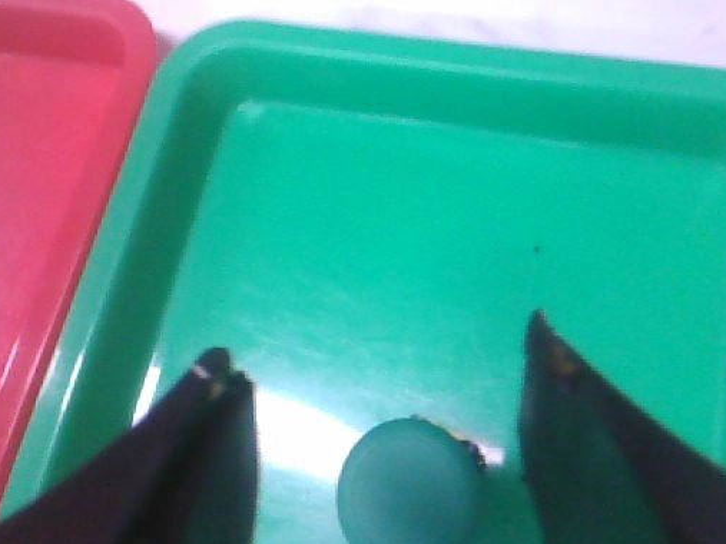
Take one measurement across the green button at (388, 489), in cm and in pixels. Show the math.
Real size ≈ 3.8 cm
Edges: (338, 489), (478, 489)
Size in the image = 478 - 338 = 140 px
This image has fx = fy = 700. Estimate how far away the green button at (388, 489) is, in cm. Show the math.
Distance from the camera = focal length · real size / size in the image = 700 · 3.8 / 140 = 19.0 cm
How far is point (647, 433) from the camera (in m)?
0.083
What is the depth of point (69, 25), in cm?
31.9
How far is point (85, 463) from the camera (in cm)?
8.0
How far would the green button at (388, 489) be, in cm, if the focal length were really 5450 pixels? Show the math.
Distance from the camera = focal length · real size / size in the image = 5450 · 3.8 / 140 = 147.9 cm
